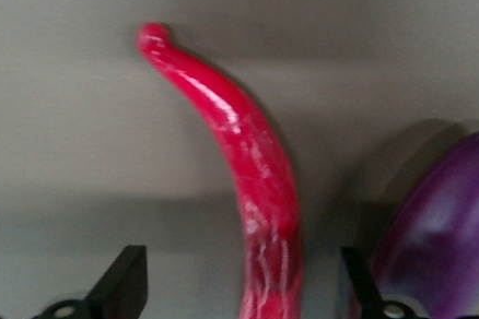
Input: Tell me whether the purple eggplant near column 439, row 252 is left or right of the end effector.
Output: Looks like right.
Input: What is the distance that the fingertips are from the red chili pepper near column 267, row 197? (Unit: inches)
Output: Around 1.2 inches to the red chili pepper near column 267, row 197.
